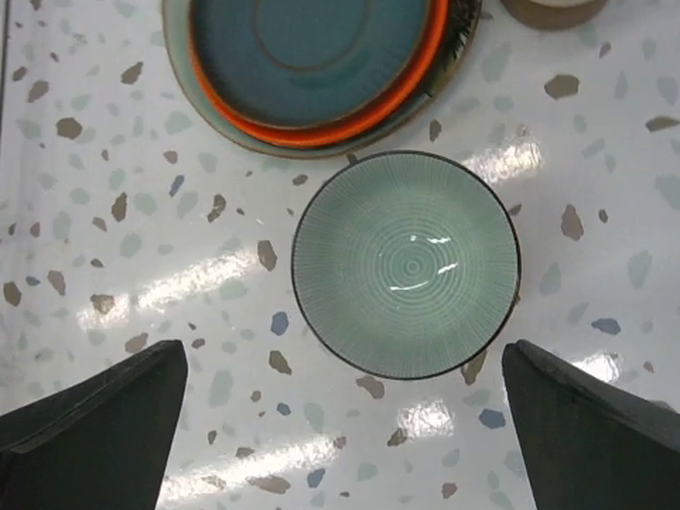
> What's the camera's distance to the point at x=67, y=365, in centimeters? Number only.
40.0
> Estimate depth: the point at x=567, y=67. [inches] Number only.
12.8
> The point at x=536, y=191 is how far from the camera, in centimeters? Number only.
32.9
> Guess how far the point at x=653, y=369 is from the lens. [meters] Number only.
0.313
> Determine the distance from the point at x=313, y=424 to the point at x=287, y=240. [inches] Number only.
4.8
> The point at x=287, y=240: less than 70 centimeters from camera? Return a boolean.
True
